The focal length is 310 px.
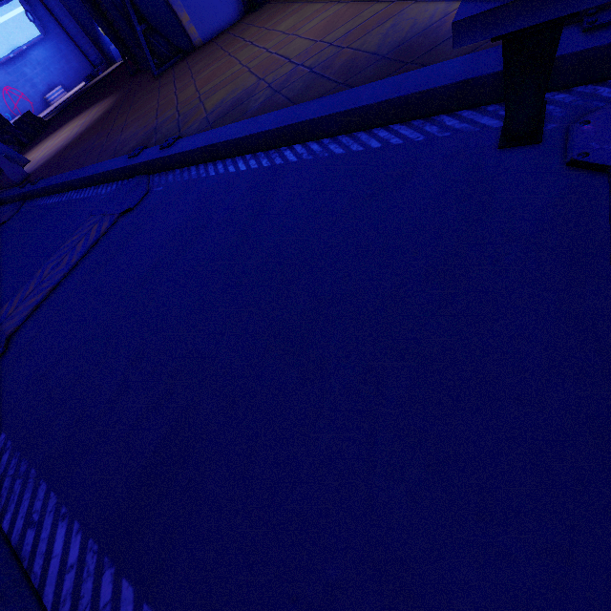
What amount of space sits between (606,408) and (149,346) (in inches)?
85.6

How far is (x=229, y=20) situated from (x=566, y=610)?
12003 mm

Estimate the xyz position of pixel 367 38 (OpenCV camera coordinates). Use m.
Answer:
(0.66, -2.87, 3.29)

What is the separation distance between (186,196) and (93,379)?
1.98m

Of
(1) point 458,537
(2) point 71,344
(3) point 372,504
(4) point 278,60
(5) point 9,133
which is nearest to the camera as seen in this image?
(1) point 458,537

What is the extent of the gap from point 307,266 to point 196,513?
1277 mm

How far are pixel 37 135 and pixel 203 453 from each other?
2103 cm

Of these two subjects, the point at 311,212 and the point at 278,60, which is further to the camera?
the point at 278,60

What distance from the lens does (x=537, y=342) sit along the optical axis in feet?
3.51

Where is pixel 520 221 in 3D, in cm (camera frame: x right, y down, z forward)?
(97, -37, 137)

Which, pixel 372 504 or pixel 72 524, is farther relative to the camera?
pixel 72 524

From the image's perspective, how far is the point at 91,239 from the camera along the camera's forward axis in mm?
3506

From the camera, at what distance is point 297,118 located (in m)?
2.72

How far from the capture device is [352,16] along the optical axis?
4.01 metres

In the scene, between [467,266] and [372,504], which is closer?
[372,504]

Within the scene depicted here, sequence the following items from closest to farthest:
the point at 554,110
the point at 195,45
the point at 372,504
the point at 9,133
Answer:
the point at 372,504 → the point at 554,110 → the point at 195,45 → the point at 9,133

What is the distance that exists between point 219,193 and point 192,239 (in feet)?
1.95

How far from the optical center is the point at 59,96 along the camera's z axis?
32406 mm

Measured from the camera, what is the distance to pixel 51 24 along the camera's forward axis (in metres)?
32.2

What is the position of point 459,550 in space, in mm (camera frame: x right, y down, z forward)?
(432, 686, 856)

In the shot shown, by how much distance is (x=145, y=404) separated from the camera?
168 cm

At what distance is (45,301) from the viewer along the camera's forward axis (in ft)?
10.2

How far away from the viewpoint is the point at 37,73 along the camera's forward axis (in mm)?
31750
